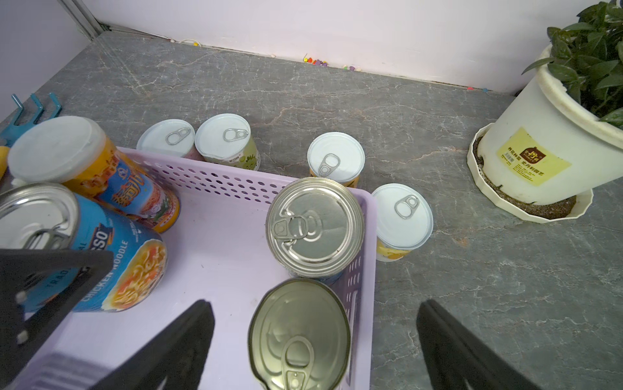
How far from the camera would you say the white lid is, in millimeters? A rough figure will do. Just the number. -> 182
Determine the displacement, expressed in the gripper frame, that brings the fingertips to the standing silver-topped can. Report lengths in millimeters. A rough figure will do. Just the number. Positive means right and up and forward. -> (-9, -67, +33)
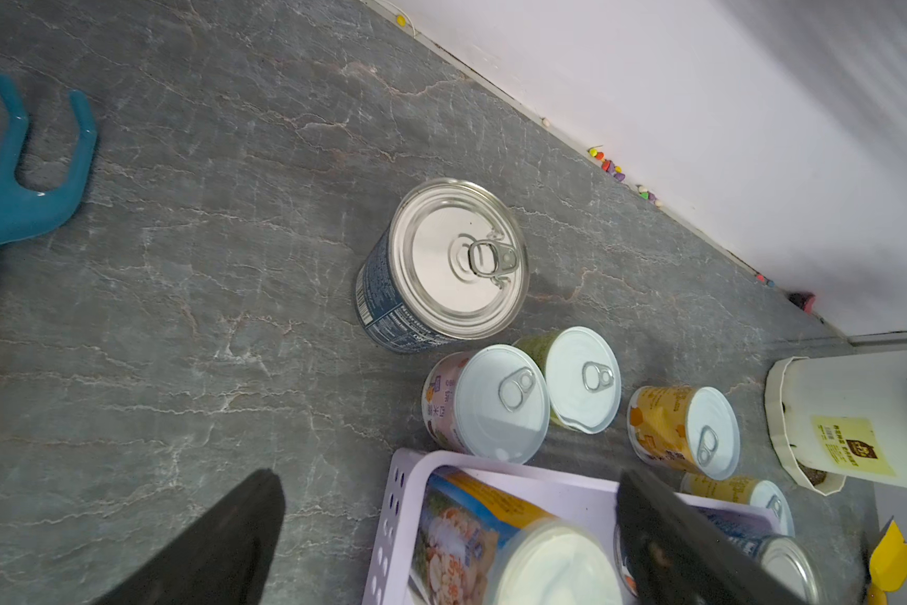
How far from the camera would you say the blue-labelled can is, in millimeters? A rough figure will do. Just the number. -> 190
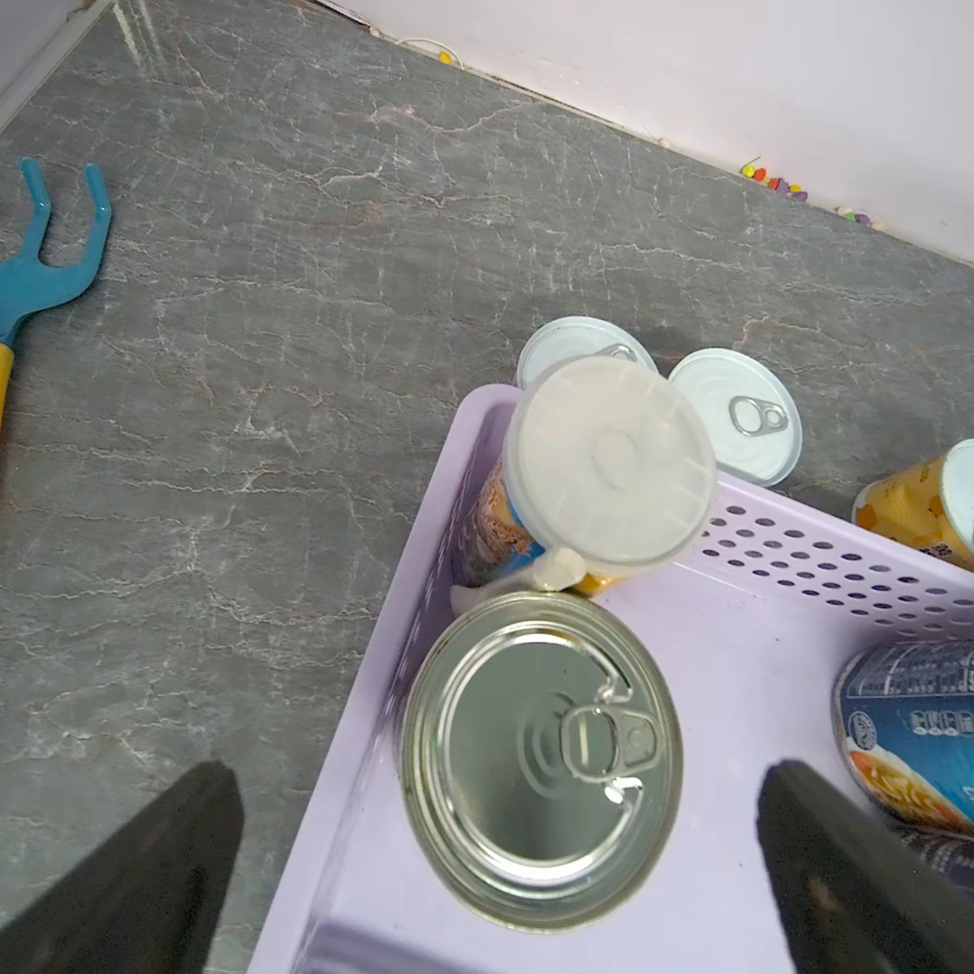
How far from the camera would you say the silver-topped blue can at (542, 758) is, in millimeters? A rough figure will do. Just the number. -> 149
